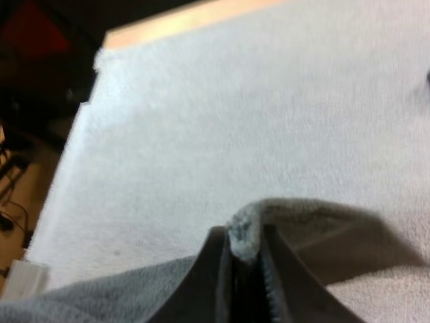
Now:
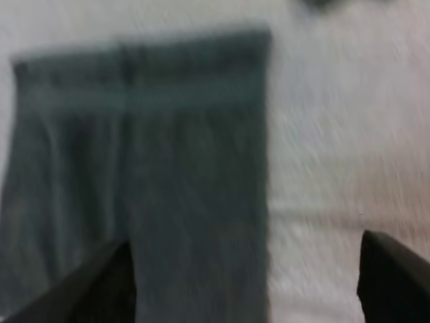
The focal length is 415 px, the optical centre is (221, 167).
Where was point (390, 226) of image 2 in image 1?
out of view
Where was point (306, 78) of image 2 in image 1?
out of view
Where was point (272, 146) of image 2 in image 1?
out of view
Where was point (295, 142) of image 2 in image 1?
out of view
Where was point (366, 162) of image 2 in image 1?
out of view
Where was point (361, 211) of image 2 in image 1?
out of view
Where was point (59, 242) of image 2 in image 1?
out of view
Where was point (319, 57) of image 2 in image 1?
out of view
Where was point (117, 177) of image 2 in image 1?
out of view
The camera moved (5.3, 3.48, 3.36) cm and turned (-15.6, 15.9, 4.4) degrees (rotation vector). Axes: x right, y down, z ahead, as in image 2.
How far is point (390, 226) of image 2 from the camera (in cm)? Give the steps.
In image 1: out of view, so can't triangulate
Estimated depth ≈ 31.4 cm
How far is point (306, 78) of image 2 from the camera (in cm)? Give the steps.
In image 1: out of view, so can't triangulate
Estimated depth ≈ 35.2 cm
